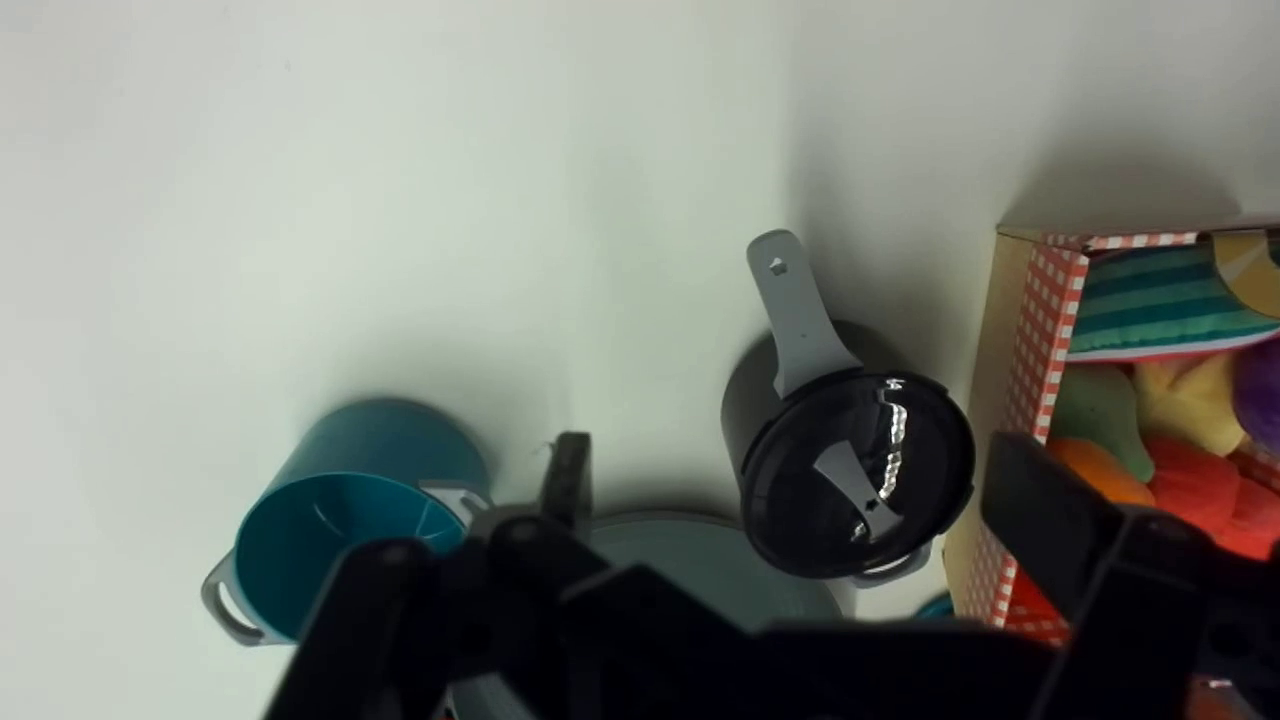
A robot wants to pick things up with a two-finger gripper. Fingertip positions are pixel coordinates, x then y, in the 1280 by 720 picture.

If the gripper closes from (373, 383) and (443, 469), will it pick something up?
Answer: No

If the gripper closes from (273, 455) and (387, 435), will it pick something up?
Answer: No

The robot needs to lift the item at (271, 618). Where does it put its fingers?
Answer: [[244, 468], [329, 599]]

